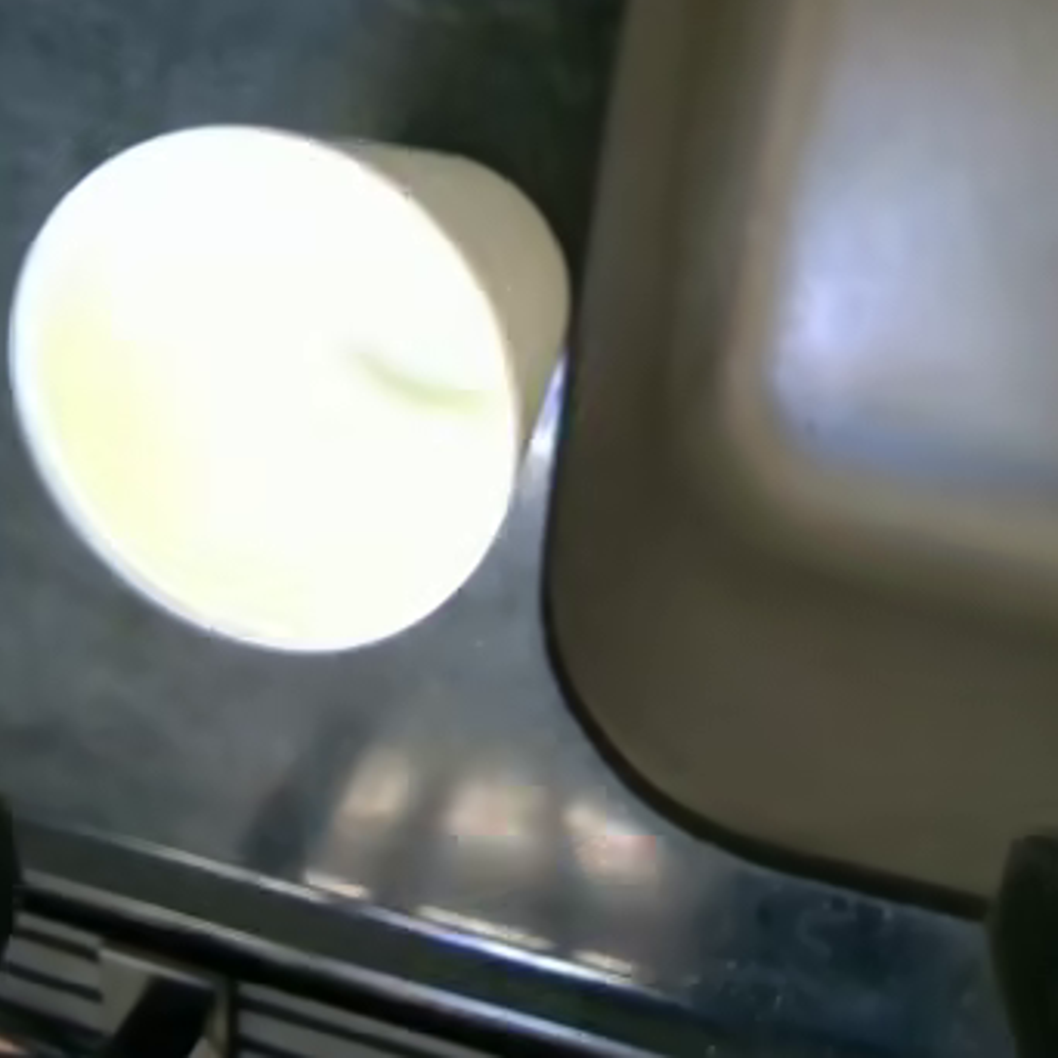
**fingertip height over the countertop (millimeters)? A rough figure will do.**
I'd estimate 138 mm.

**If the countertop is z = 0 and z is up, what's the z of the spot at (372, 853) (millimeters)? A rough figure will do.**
It's 0 mm up.

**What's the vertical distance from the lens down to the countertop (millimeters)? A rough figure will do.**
The camera is at 211 mm.

